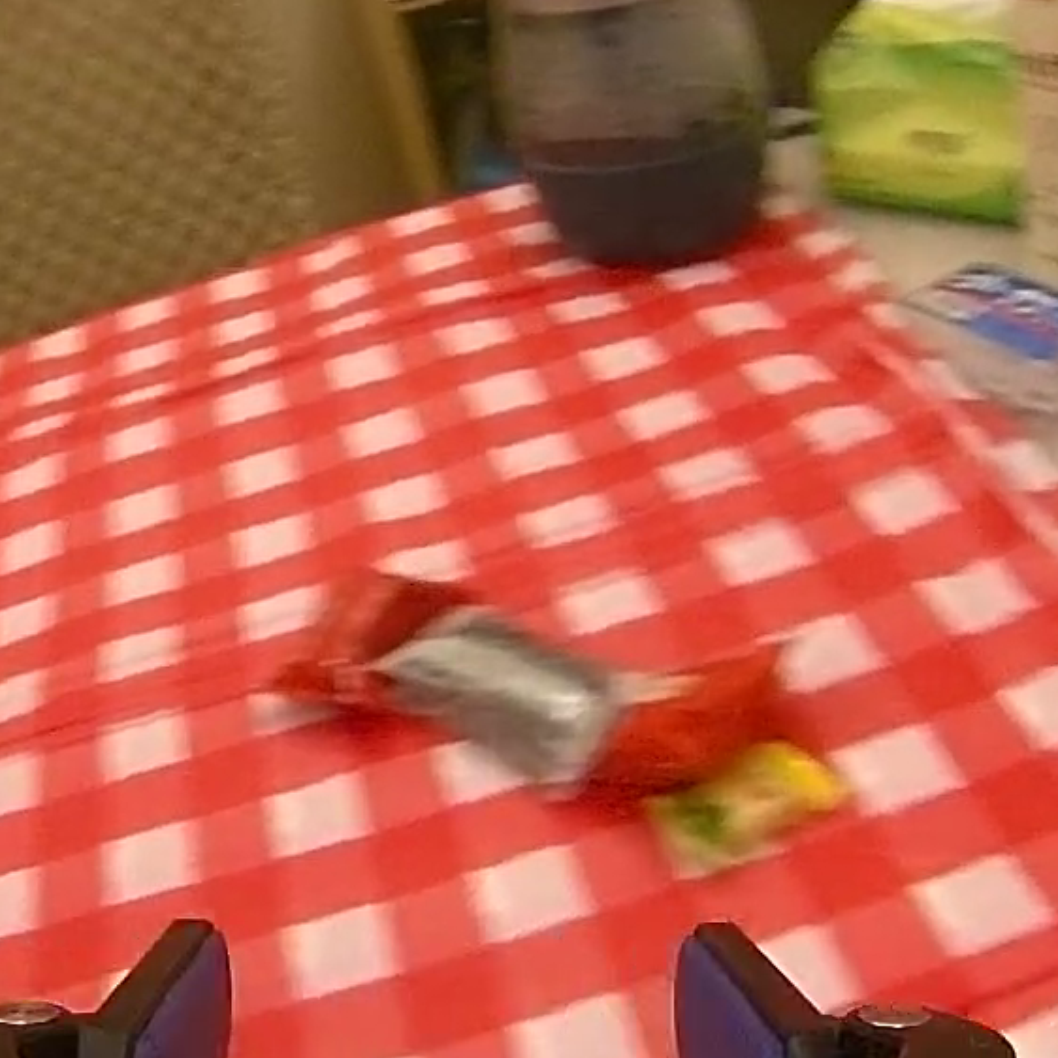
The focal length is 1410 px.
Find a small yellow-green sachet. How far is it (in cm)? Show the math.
Location: (746, 793)
Edges: (665, 850), (829, 767)
Apparent span = sqrt((829 - 665)**2 + (850 - 767)**2) = 184 px
True span ~ 5.2 cm
Depth = focal length * true span / apparent span = 1410 * 5.2 / 184 = 39.8 cm
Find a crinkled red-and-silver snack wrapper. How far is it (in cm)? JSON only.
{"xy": [531, 706], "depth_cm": 41.9}
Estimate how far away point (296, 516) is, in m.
0.573
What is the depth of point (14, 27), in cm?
121.1
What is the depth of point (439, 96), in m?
1.215
